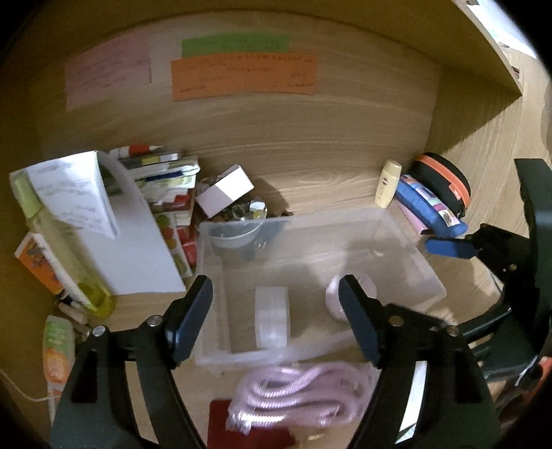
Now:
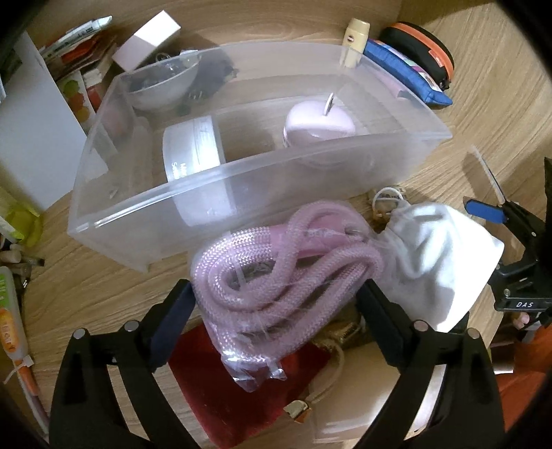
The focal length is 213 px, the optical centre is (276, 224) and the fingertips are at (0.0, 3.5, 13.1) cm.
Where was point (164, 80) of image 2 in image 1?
[240, 235]
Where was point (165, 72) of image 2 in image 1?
[240, 227]
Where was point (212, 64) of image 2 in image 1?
[273, 221]
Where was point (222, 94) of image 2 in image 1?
[280, 243]
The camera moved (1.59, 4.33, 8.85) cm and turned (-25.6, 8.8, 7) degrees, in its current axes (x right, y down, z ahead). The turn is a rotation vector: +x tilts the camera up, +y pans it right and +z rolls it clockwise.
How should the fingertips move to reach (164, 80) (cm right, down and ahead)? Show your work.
Same point in image 1: (240, 235)
Lens distortion: too large to triangulate
Depth by eye: about 14.7 cm
Right of the camera: about -10.7 cm
Down from the camera: about -13.6 cm
Offset = (right, down, depth) - fingertips = (-10.7, -13.6, 14.7) - (0.0, 3.5, 13.1) = (-10.7, -17.1, 1.6) cm
Between the fingers? no
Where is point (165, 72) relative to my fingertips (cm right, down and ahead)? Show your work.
Same point in image 1: (240, 227)
Lens distortion: too large to triangulate
Depth by eye: about 13.9 cm
Right of the camera: about -10.4 cm
Down from the camera: about -14.1 cm
Offset = (right, down, depth) - fingertips = (-10.4, -14.1, 13.9) - (0.0, 3.5, 13.1) = (-10.4, -17.6, 0.8) cm
Between the fingers? no
